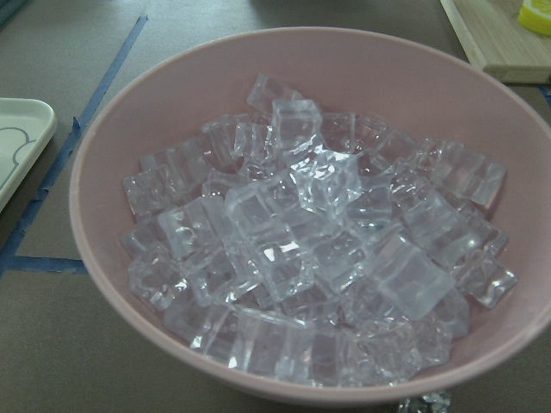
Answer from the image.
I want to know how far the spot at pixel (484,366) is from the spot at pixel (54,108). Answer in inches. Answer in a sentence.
The segment joining the spot at pixel (484,366) and the spot at pixel (54,108) has a length of 14.3 inches.
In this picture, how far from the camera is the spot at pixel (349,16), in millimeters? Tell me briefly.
The spot at pixel (349,16) sits 448 millimeters from the camera.
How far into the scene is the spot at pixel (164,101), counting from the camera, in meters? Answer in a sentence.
From the viewpoint of this photo, the spot at pixel (164,101) is 0.215 meters away.
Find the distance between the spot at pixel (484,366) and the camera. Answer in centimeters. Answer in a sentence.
The spot at pixel (484,366) appears at a camera distance of 10.9 centimeters.
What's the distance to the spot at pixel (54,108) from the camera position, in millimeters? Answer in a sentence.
From where the picture was taken, the spot at pixel (54,108) is about 343 millimeters away.
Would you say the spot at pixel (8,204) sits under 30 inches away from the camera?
yep
